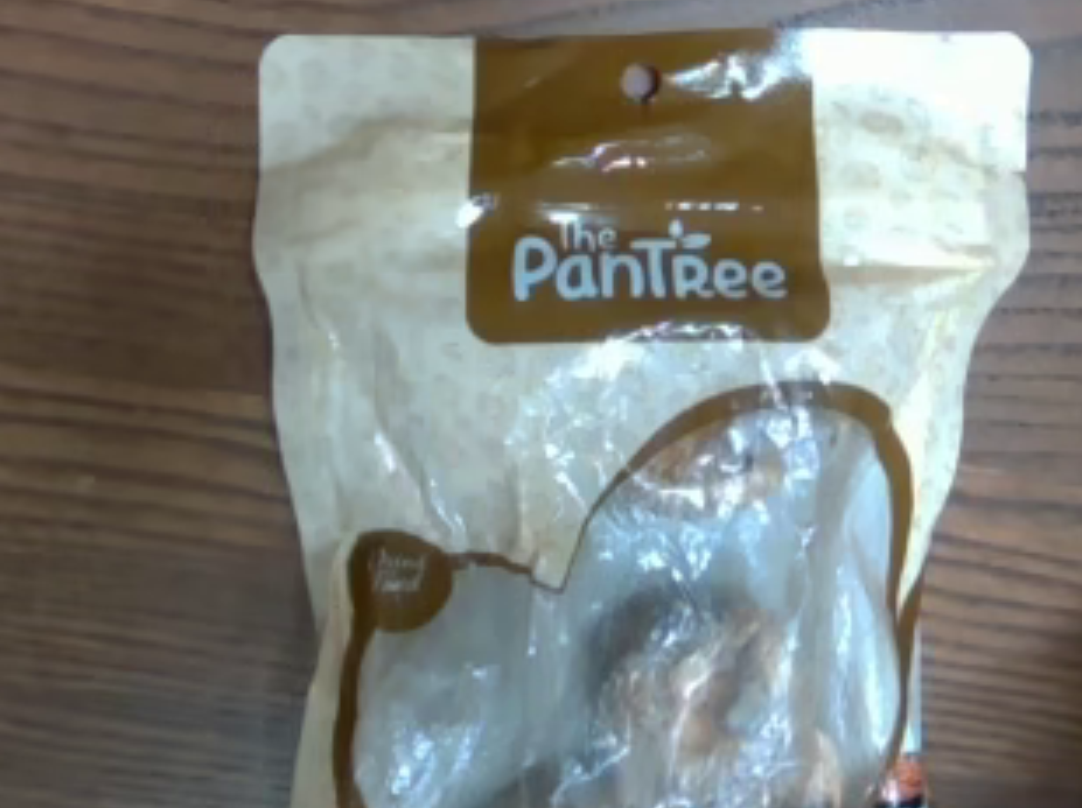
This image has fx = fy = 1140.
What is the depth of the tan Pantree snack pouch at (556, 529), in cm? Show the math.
Actual size ≈ 13.3 cm
Edge pixels: (299, 529), (929, 529)
Size in the image = 929 − 299 = 630 px
Distance from the camera = focal length × actual size / size in the image = 1140 × 13.3 / 630 = 24.1 cm
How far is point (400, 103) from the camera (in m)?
0.23
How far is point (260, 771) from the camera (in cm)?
25.5
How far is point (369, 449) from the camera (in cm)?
22.7
